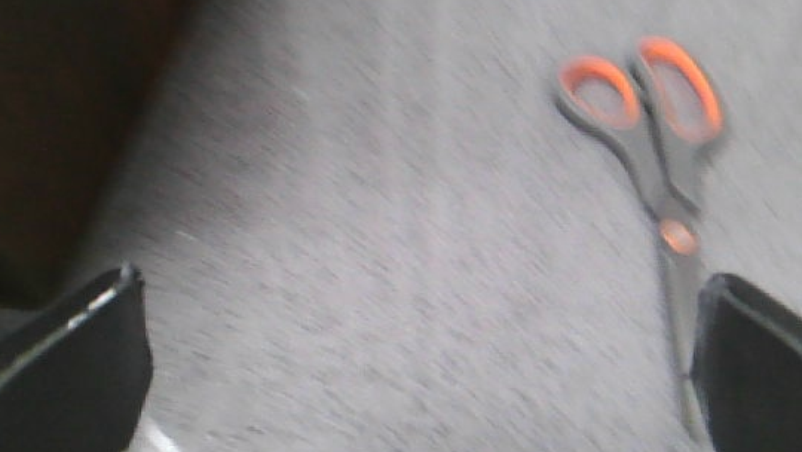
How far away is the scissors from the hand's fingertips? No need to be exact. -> About 24 centimeters from the scissors.
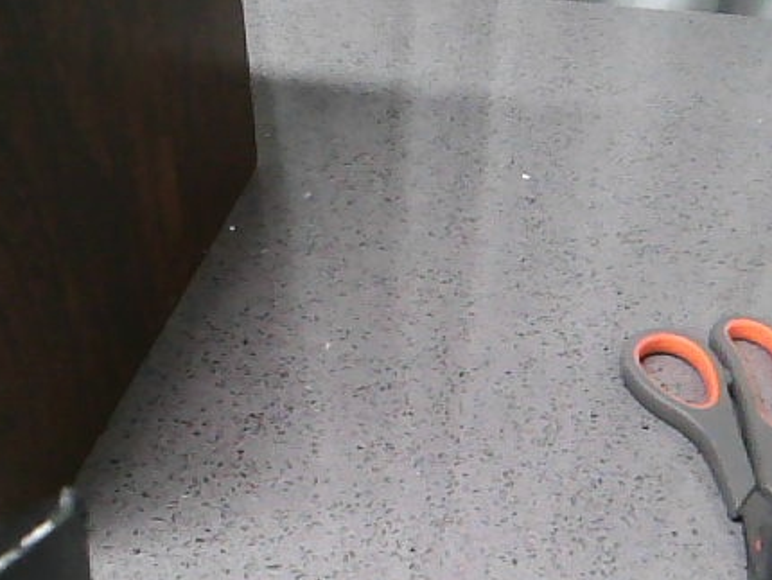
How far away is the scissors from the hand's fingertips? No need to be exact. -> About 25 centimeters from the scissors.
